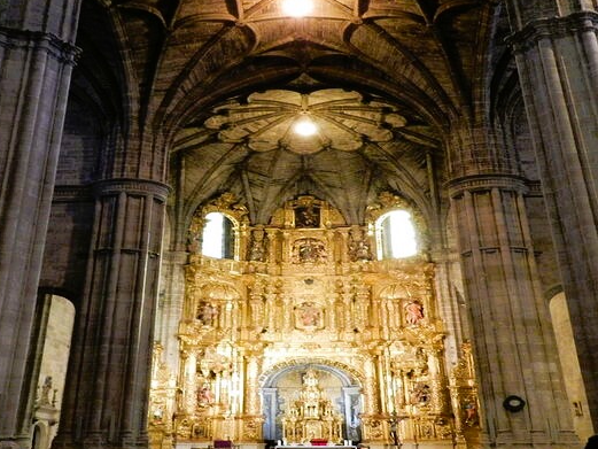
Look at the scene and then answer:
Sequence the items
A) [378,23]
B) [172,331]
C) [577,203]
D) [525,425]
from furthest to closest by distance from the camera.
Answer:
[172,331]
[378,23]
[525,425]
[577,203]

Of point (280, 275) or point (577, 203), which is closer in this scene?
point (577, 203)

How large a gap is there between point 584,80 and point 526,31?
58.4 inches

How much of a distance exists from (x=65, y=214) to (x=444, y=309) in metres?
16.6

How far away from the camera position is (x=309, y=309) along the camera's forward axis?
28145mm

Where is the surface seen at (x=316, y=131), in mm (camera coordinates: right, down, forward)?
(800, -4357, 27602)

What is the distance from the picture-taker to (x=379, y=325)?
27172 millimetres

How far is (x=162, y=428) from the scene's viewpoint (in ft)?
77.6

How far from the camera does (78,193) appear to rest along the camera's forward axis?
61.6 feet

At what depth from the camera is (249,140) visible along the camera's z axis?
2765 cm

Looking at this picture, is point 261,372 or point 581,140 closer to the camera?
point 581,140

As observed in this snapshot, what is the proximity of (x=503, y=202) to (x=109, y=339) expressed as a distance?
478 inches

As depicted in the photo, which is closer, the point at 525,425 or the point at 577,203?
the point at 577,203

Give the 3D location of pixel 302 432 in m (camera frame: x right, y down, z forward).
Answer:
(0.14, 9.07, 25.67)

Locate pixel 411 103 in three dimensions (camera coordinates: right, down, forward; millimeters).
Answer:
(3892, -4178, 20543)

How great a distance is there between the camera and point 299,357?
27.0 meters

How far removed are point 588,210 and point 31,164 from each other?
360 inches

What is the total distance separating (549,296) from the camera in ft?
58.0

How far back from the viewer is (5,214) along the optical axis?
9425 millimetres

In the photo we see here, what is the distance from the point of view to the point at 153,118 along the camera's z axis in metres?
19.4

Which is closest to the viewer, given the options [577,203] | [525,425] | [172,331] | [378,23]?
[577,203]

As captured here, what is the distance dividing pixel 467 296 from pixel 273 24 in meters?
10.7

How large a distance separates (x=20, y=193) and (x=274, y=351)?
1898 centimetres
